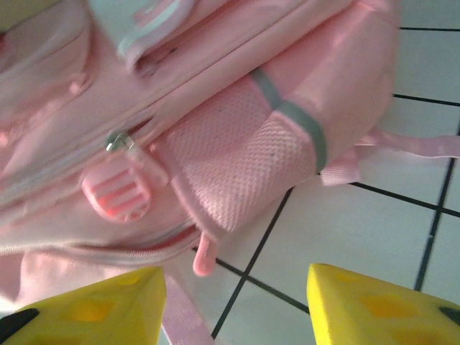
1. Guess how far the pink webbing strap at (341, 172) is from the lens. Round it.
Roughly 0.21 metres from the viewpoint.
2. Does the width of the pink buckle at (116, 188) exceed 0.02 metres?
yes
